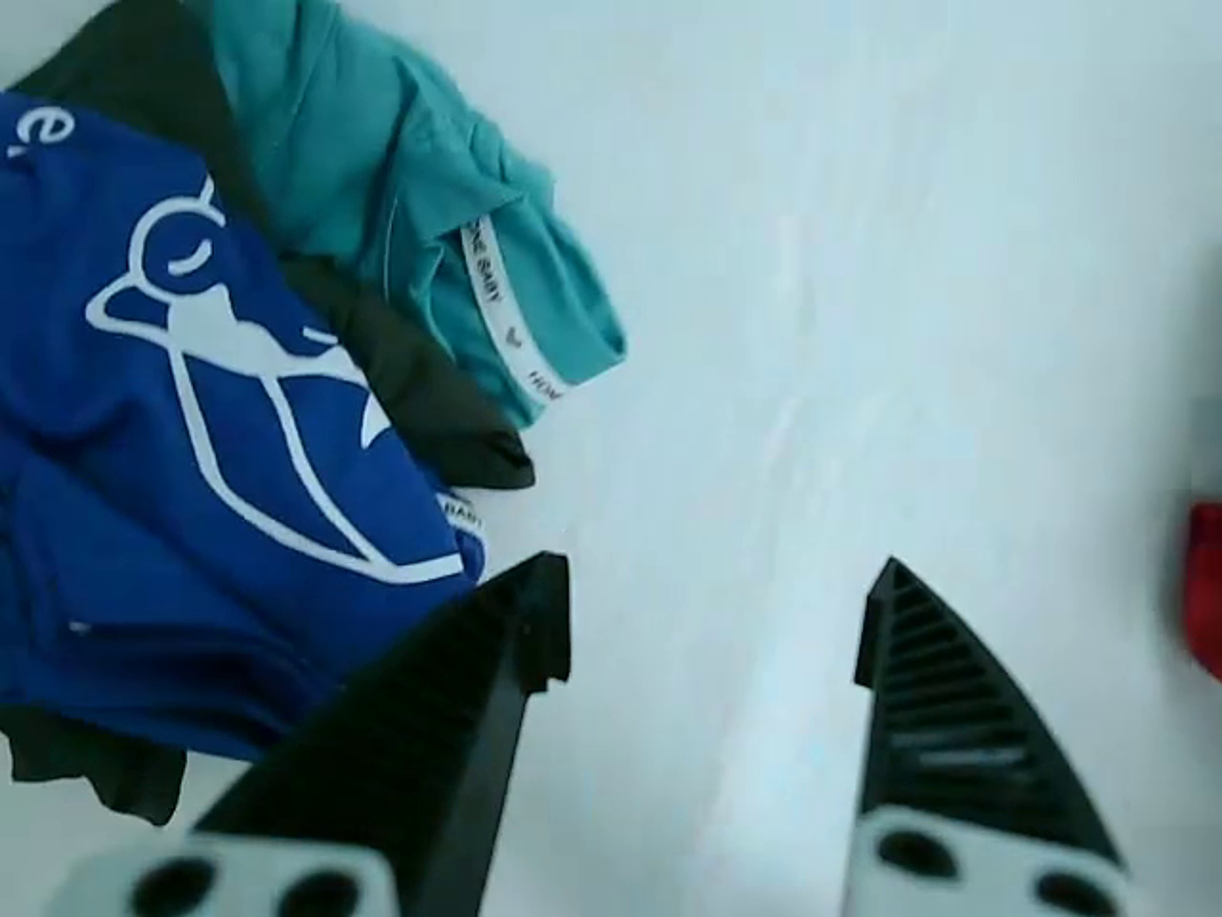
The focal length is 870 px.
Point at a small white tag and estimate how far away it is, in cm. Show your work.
Location: (506, 325)
Edges: (465, 225), (549, 401)
Size in pixels = sqrt((549 - 465)^2 + (401 - 225)^2) = 195 px
Physical size ≈ 5.0 cm
Depth = focal length * physical size / size in pixels = 870 * 5.0 / 195 = 22.3 cm
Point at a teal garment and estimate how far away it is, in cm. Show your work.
Location: (379, 170)
Edges: (330, 257), (472, 110)
Size in pixels = sqrt((472 - 330)^2 + (257 - 110)^2) = 204 px
Physical size ≈ 5.4 cm
Depth = focal length * physical size / size in pixels = 870 * 5.4 / 204 = 23.0 cm
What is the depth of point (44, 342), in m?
0.196
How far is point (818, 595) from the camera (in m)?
0.250
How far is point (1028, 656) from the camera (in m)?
0.250
